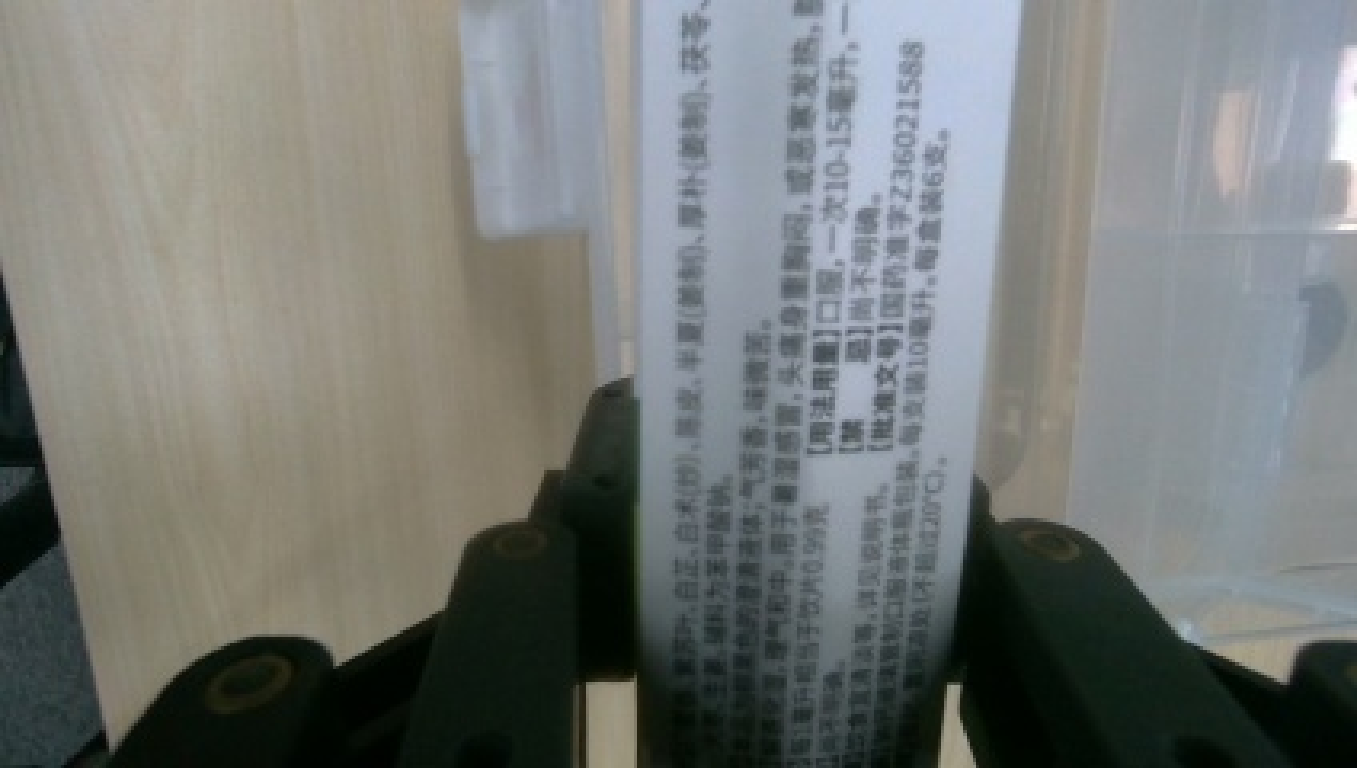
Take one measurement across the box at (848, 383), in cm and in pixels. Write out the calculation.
True span ~ 3.2 cm
Endpoints: (635, 382), (980, 385)
Apparent span = sqrt((980 - 635)**2 + (385 - 382)**2) = 345 px
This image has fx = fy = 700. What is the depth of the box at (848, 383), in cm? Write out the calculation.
Distance = focal length * true span / apparent span = 700 * 3.2 / 345 = 6.5 cm
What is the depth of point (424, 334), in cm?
27.1
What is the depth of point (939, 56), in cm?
5.6
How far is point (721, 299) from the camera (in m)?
0.061
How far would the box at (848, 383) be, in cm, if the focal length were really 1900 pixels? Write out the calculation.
Distance = focal length * true span / apparent span = 1900 * 3.2 / 345 = 17.6 cm
